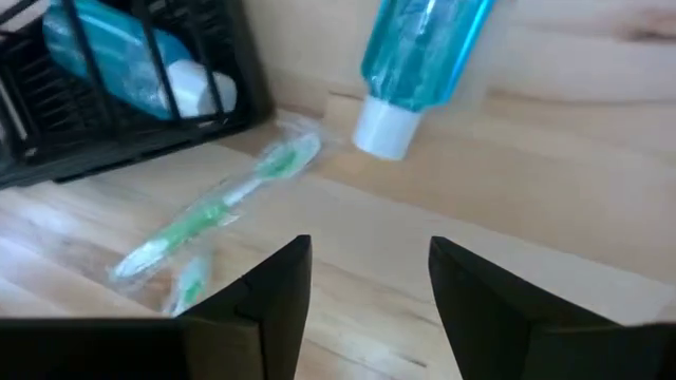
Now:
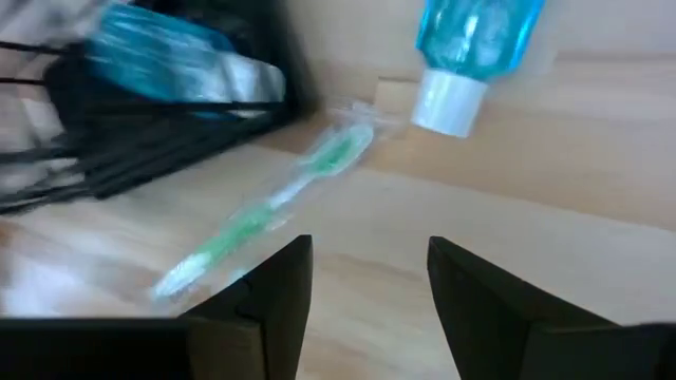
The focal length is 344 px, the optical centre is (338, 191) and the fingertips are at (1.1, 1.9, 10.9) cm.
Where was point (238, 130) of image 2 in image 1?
[195, 131]
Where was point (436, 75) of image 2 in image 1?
[375, 103]
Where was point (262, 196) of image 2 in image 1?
[216, 193]
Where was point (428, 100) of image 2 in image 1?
[366, 126]
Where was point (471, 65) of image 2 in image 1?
[407, 97]
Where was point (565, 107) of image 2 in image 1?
[491, 138]
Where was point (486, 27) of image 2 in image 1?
[422, 64]
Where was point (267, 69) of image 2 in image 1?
[221, 78]
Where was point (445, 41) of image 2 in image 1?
[385, 73]
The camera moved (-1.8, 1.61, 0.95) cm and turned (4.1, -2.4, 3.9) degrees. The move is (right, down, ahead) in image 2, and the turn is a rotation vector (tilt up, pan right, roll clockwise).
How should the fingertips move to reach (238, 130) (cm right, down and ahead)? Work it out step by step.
In image 1: (195, 131)
Lens distortion: small
Without the rotation = (195, 131) rotated by (-4.1, 2.4, -3.9) degrees = (210, 166)
Parallax in y = 166 - 130 = 36 px
Pixels from centre = 166 - 191 = -25 px
Depth = (focal length * move down - pixels from centre * move ahead) / parallax = (344 * 1.61 - (-25) * 0.95) / 36 = (553.84 - (-23.75)) / 36 = 577.59 / 36 = 16.0 cm
Right of the camera = (x - centre x) * depth / focal length = (238 - 338) * 16.0 / 344 = -4.7 cm
Down from the camera = (y - centre y) * depth / focal length = (130 - 191) * 16.0 / 344 = -2.8 cm
Offset = (right, down, depth) - fingertips = (-4.7, -2.8, 16.0) - (1.1, 1.9, 10.9) = (-5.8, -4.7, 5.1) cm
Between the fingers? no
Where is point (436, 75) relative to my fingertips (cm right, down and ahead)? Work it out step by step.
In image 1: (375, 103)
Lens distortion: small
Without the rotation = (375, 103) rotated by (-4.1, 2.4, -3.9) degrees = (384, 126)
Parallax in x = 384 - 436 = -52 px
Pixels from centre = 384 - 338 = 46 px
Depth = (focal length * move right - pixels from centre * move ahead) / parallax = (344 * (-1.8) - 46 * 0.95) / (-52) = (-619.2 - 43.7) / (-52) = -662.9 / (-52) = 12.7 cm
Right of the camera = (x - centre x) * depth / focal length = (436 - 338) * 12.7 / 344 = 3.6 cm
Down from the camera = (y - centre y) * depth / focal length = (75 - 191) * 12.7 / 344 = -4.3 cm
Offset = (right, down, depth) - fingertips = (3.6, -4.3, 12.7) - (1.1, 1.9, 10.9) = (2.5, -6.2, 1.8) cm
Between the fingers? no
